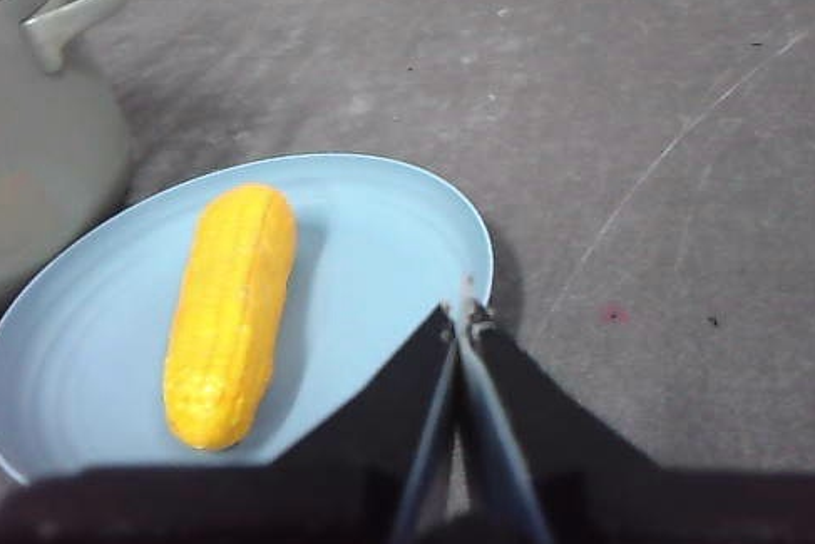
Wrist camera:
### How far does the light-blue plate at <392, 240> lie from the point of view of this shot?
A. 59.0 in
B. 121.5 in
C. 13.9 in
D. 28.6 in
C

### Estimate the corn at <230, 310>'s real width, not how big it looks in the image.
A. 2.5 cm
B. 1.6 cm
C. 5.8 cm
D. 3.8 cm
D

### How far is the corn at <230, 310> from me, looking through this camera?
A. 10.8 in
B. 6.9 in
A

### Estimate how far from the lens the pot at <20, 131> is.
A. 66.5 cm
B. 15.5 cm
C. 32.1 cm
C

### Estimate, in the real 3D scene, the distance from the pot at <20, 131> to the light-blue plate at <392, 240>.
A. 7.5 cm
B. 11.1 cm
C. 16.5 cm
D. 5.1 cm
C

